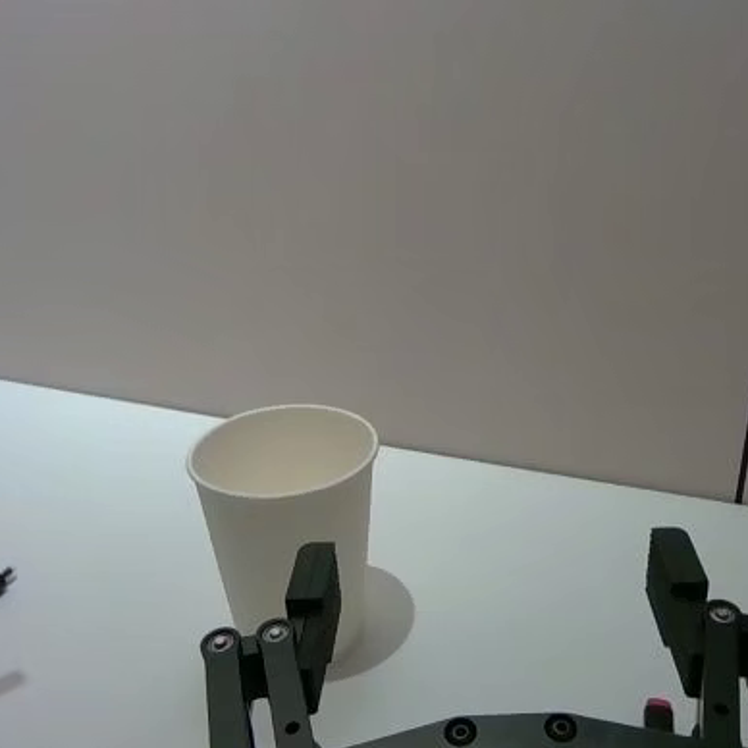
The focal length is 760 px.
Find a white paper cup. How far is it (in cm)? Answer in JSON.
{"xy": [280, 475], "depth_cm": 40.5}
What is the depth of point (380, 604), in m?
0.43
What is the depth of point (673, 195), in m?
0.47
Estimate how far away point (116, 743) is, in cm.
34.3
